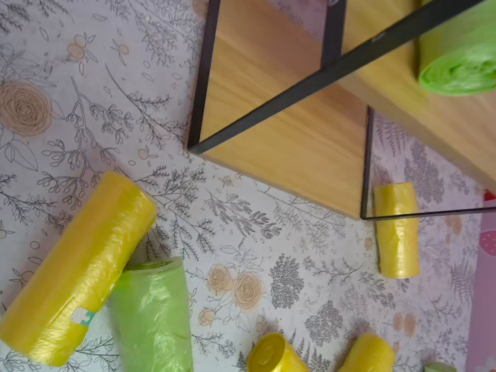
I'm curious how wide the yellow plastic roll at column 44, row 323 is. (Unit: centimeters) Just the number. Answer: 5.0
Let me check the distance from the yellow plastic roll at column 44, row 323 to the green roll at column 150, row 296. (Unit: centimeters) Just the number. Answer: 7.1
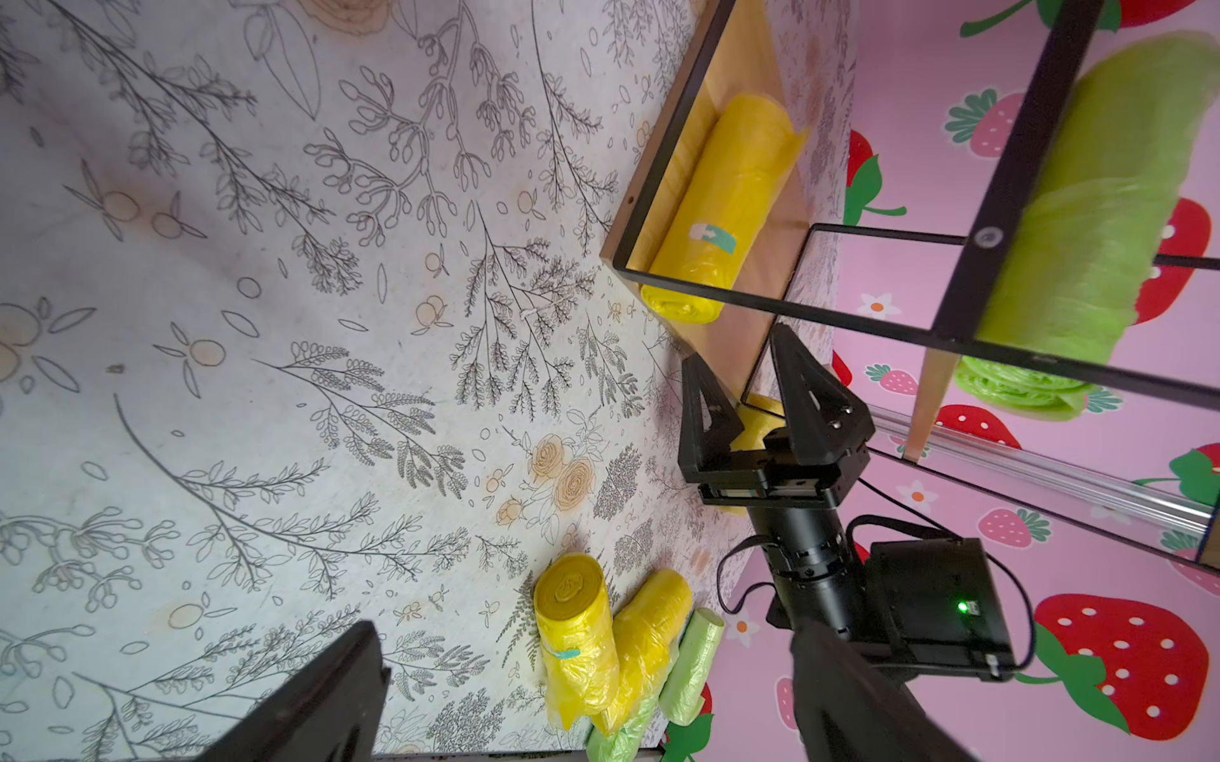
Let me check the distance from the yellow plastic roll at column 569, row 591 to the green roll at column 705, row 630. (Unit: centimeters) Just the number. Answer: 38.4
